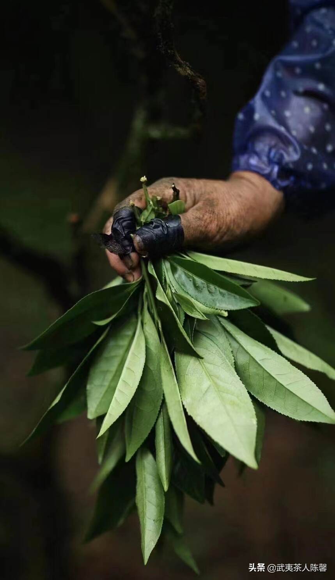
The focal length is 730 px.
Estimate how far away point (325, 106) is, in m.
0.65
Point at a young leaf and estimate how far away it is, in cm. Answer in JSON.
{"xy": [144, 391], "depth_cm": 49.1}
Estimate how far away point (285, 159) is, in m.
0.63
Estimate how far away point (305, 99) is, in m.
0.65
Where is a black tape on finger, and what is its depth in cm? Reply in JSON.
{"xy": [160, 236], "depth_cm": 48.7}
